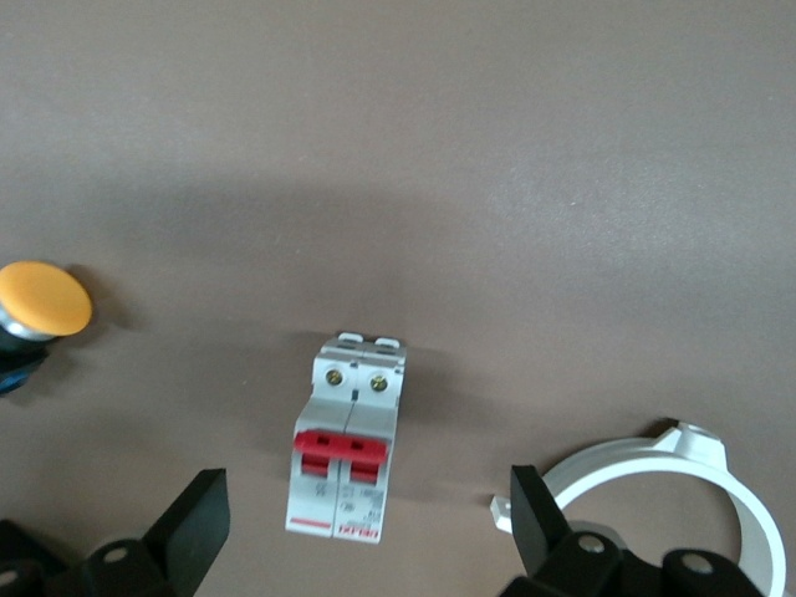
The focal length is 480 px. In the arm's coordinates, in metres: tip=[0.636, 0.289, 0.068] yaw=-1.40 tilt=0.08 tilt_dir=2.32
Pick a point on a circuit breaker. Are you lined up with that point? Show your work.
Circuit breaker: at (348, 439)
Where the gripper would land: (371, 467)
Error right in the picture ≈ -0.008 m
Error up in the picture ≈ 0.011 m
Picture right, in the arm's axes = (cos(yaw), sin(yaw)) = (cos(-1.40), sin(-1.40)) = (0.170, -0.985)
Picture up, in the arm's axes = (-sin(yaw), cos(yaw)) = (0.985, 0.170)
Move = error right · picture right + error up · picture up = -0.008 · (0.170, -0.985) + 0.011 · (0.985, 0.170) = (0.009, 0.010) m
Goal = tip + move = (0.636, 0.289) + (0.009, 0.010) = (0.645, 0.299) m
Length of the move = √(0.009² + 0.010²) = 0.013 m
Lined up (within 0.02 m)? 0.013 < 0.02, so yes
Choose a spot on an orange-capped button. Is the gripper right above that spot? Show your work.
Orange-capped button: at (44, 301)
Where the gripper would land: (371, 467)
Error right in the picture ≈ -0.152 m
Error up in the picture ≈ 0.052 m
Picture right, in the arm's axes = (cos(yaw), sin(yaw)) = (cos(-1.40), sin(-1.40)) = (0.170, -0.985)
Picture up, in the arm's axes = (-sin(yaw), cos(yaw)) = (0.985, 0.170)
Move = error right · picture right + error up · picture up = -0.152 · (0.170, -0.985) + 0.052 · (0.985, 0.170) = (0.025, 0.159) m
Goal = tip + move = (0.636, 0.289) + (0.025, 0.159) = (0.661, 0.448) m
Length of the move = √(0.025² + 0.159²) = 0.161 m
Lined up (within 0.02 m)? 0.161 ≥ 0.02, so no
